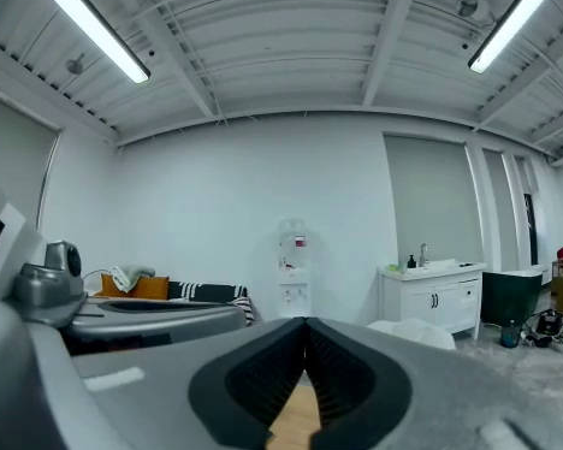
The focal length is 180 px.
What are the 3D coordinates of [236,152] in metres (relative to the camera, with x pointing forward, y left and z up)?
(2.114, 0.553, 0.870)

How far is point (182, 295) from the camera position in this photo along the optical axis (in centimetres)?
189.7

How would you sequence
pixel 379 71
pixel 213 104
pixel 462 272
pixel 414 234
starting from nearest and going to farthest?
pixel 462 272 < pixel 379 71 < pixel 414 234 < pixel 213 104

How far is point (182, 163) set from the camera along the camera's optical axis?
221.7cm

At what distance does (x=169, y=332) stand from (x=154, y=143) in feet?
10.503

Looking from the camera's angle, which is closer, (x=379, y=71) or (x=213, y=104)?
(x=379, y=71)

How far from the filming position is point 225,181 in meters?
2.081

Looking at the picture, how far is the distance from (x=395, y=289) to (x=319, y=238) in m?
0.874

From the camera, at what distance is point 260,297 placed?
184.7 cm

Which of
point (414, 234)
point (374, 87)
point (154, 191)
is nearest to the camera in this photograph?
point (374, 87)

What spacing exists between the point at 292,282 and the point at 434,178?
7.103 feet

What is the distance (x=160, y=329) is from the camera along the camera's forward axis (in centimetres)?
7.0

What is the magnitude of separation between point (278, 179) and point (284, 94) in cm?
107.5

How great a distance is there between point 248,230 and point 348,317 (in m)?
1.396

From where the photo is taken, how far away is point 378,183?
1.825m

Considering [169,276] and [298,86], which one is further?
[169,276]

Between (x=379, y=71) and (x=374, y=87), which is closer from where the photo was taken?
(x=379, y=71)

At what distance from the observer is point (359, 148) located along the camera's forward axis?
6.271 ft

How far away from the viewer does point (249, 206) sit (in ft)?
6.545

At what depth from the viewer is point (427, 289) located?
1175 mm

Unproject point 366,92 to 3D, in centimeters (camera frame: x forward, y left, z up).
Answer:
(159.9, -88.1, 146.9)

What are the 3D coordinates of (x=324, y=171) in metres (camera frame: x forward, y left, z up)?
(1.927, -0.462, 0.595)

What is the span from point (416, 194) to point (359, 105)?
127.0 centimetres
